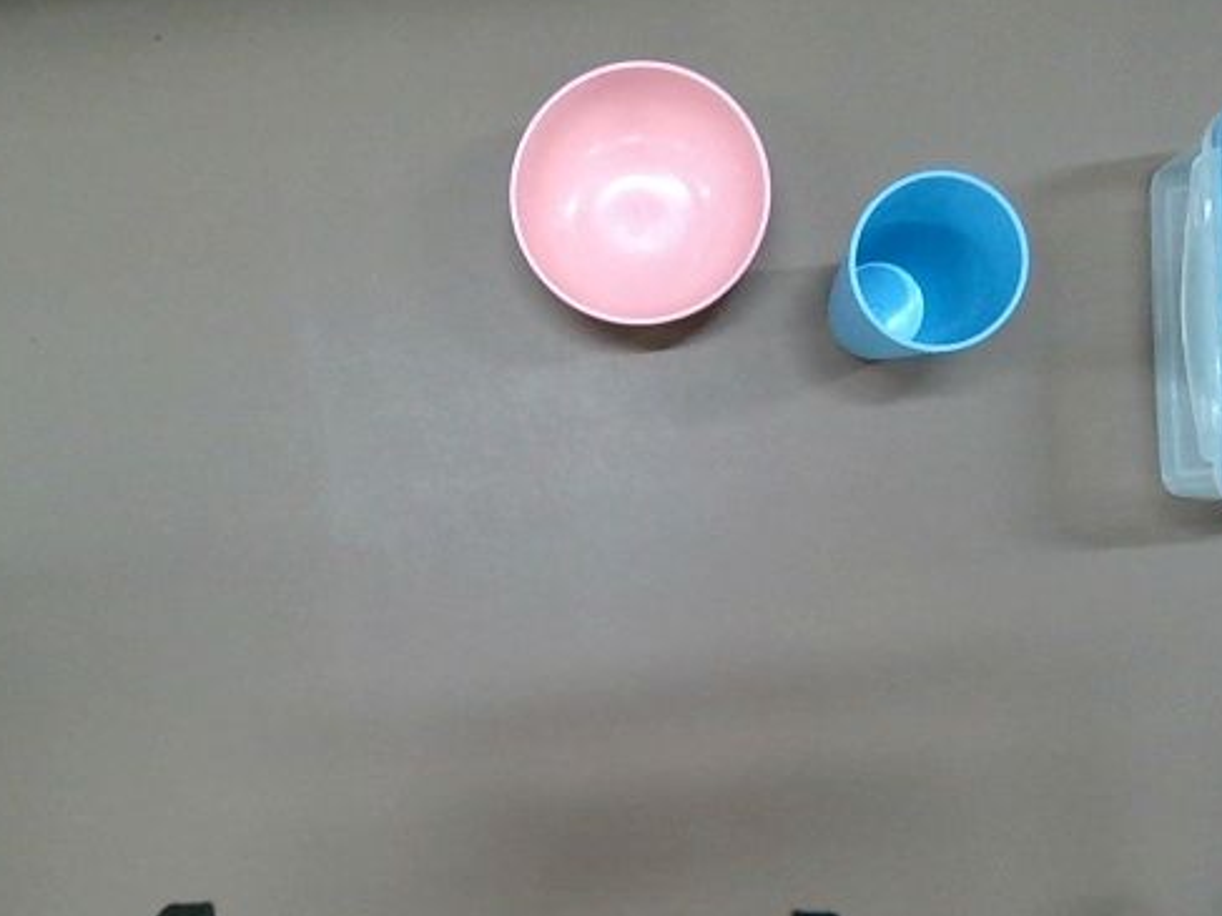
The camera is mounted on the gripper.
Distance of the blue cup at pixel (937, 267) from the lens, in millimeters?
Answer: about 526 mm
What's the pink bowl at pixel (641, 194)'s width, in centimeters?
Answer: about 13.7 cm
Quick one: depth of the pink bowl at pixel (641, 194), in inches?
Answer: about 21.5 in
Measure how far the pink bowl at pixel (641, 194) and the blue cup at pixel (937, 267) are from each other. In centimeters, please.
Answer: about 16.8 cm
